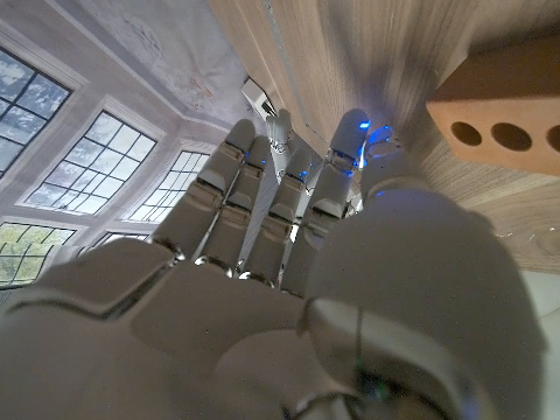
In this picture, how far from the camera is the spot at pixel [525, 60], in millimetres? It's roughly 143 mm from the lens.
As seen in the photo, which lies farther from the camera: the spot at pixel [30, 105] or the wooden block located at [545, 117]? The farther one is the spot at pixel [30, 105].
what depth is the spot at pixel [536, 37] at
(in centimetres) Depth: 14.5 cm.
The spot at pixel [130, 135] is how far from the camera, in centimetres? Roughly 62.3 cm from the viewpoint.
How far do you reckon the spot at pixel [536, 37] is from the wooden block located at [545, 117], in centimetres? They're about 4.8 cm apart.
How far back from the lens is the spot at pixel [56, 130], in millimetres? The depth is 495 mm.
